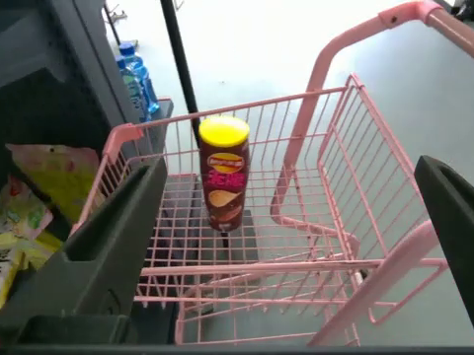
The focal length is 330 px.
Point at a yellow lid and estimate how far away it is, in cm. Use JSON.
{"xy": [224, 129], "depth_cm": 43.8}
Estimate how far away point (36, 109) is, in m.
0.535
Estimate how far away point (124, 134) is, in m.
0.556
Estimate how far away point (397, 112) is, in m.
1.765
